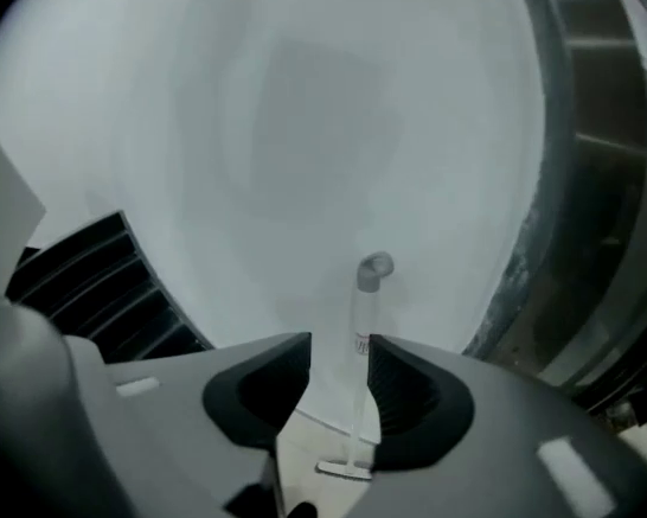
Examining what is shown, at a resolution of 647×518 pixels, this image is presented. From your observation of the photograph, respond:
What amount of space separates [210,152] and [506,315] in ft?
1.239

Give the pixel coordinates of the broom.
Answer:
(356,360)

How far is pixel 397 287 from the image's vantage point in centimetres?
16.3

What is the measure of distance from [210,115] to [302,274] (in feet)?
0.800

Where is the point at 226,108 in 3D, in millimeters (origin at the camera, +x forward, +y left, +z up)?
(161, 120, 174)

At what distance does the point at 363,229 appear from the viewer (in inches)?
6.05

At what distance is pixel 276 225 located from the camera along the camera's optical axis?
0.200m

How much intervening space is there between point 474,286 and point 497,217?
6.3 centimetres

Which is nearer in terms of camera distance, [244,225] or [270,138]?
[270,138]

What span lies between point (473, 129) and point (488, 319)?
0.157m

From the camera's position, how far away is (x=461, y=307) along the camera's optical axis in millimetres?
139

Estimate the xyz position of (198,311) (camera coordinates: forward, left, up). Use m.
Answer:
(0.398, 0.310, -0.131)

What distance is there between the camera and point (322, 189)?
0.154 m

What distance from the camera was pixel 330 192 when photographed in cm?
15.2

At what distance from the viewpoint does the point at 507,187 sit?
0.079 meters

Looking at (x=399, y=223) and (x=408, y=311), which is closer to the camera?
(x=399, y=223)

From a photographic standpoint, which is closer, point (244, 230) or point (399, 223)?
point (399, 223)

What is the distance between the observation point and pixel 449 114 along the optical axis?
79mm
